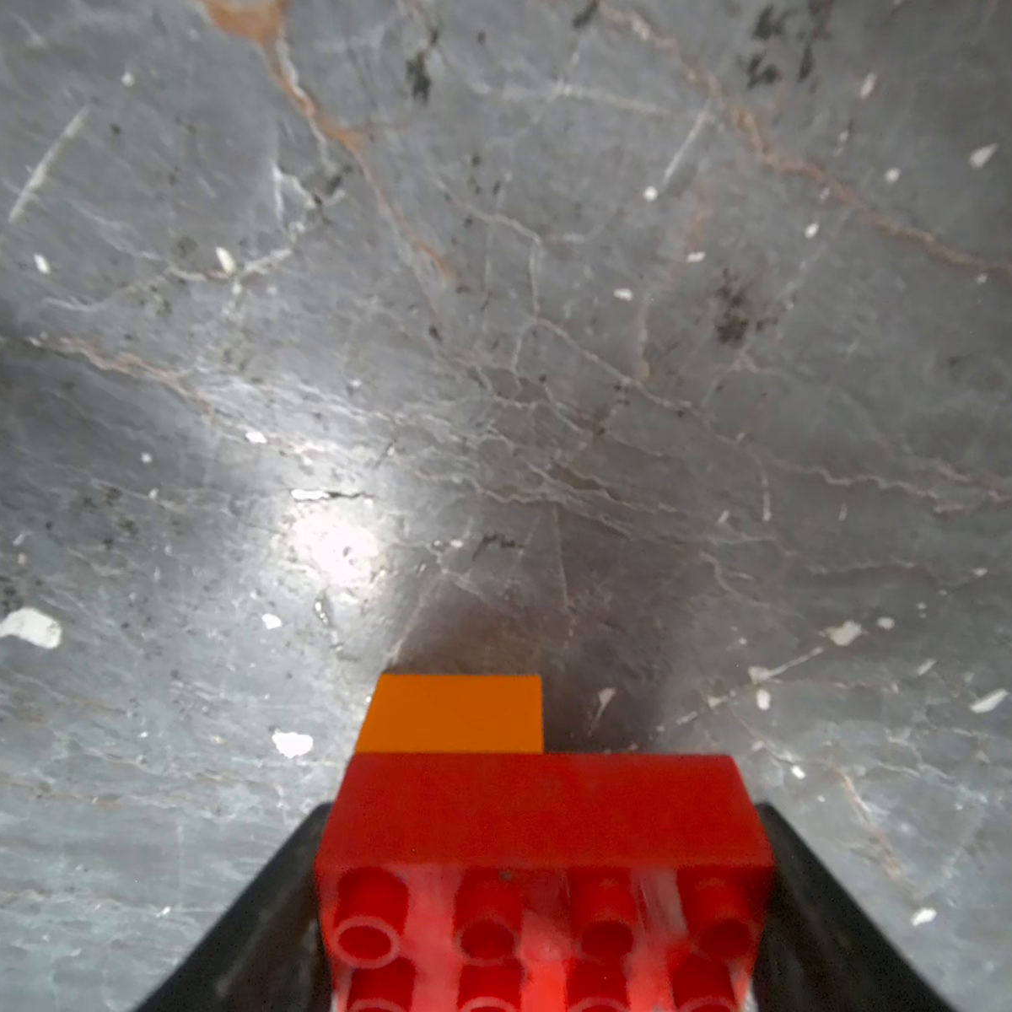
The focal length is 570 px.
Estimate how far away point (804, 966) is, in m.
0.071
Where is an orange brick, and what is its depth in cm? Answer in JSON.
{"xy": [453, 713], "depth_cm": 10.3}
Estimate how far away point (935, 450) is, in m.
0.096
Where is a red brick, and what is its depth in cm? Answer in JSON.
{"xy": [539, 815], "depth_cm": 8.3}
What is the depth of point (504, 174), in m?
0.080
